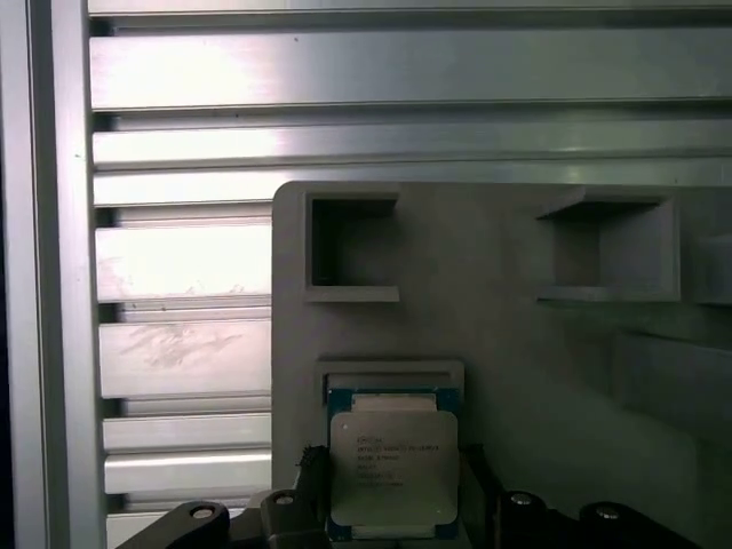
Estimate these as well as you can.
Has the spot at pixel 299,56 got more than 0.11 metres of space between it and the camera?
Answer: Yes.
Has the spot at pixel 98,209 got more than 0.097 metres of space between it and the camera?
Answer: Yes.
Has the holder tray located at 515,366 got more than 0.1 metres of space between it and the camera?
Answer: Yes.
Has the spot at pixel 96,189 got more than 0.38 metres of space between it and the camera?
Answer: No.
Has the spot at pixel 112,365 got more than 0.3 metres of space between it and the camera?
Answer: No.
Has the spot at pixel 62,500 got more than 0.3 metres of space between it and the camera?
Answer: No.
